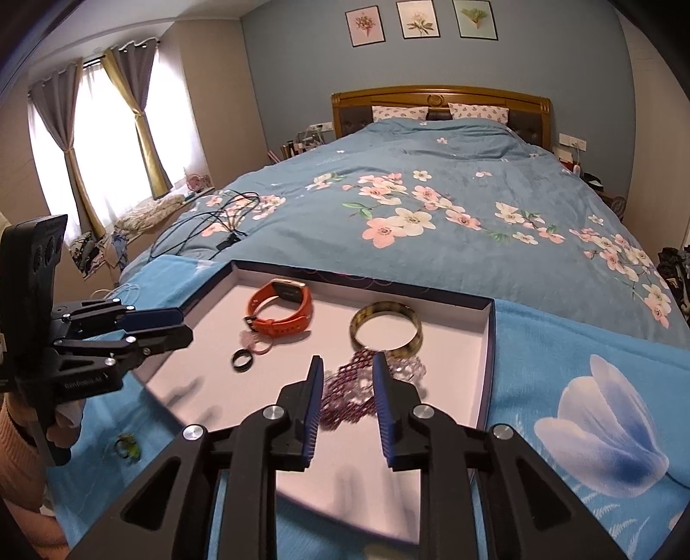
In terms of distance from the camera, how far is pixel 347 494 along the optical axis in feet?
0.426

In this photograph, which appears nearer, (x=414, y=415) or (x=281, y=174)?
(x=414, y=415)

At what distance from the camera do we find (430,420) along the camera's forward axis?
0.240 feet

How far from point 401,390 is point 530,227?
2.080ft

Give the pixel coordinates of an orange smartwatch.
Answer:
(283, 312)

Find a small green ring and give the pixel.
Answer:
[127, 446]

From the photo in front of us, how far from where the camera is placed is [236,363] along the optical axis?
221 millimetres

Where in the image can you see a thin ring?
(257,343)

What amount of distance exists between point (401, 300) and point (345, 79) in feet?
7.896

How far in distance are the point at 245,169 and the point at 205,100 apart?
90.1 centimetres

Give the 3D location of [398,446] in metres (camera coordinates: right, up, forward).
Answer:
(0.016, -0.044, 0.069)

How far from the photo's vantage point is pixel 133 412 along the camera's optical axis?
7.23 inches

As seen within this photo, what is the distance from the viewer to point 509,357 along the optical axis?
181mm

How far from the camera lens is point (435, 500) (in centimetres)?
4.5

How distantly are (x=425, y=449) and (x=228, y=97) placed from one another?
9.683ft

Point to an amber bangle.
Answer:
[386, 330]

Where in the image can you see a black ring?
(243, 360)

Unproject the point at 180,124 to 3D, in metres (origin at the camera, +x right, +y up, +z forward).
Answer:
(-1.571, 1.655, 1.738)

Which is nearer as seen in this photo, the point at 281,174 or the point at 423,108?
the point at 281,174

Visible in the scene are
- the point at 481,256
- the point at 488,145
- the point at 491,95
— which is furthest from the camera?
the point at 491,95

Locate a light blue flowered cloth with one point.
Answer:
(582, 388)

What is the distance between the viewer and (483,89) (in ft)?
4.190

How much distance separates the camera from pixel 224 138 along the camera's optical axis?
2.026 meters
